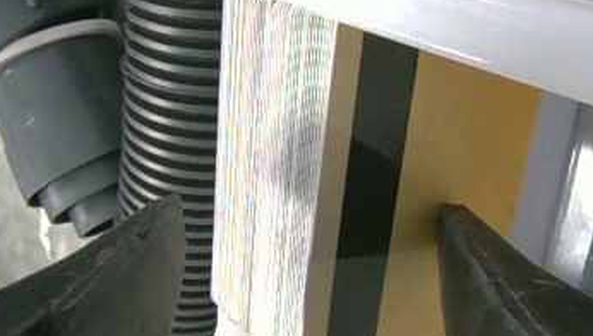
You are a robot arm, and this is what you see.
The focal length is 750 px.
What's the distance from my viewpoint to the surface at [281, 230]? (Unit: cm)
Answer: 13.4
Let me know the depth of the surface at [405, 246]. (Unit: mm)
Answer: 138
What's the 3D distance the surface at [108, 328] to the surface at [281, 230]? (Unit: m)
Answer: 0.039
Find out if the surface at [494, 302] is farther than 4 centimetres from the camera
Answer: yes
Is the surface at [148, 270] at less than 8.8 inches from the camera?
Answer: yes
